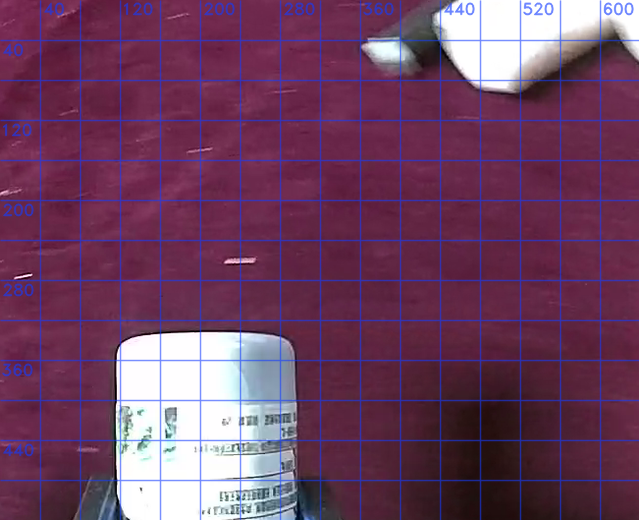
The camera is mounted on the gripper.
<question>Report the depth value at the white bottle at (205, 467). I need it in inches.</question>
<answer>approximately 3.6 inches</answer>
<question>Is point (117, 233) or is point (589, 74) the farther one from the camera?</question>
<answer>point (117, 233)</answer>
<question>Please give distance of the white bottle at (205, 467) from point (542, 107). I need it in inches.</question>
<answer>approximately 6.0 inches</answer>
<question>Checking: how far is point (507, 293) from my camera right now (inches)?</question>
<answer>approximately 6.7 inches</answer>
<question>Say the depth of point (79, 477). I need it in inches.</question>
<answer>approximately 8.2 inches</answer>
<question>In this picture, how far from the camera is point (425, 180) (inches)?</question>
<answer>approximately 7.5 inches</answer>
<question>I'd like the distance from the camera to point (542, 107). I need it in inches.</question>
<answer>approximately 7.1 inches</answer>
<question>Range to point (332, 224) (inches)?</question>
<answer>approximately 7.8 inches</answer>
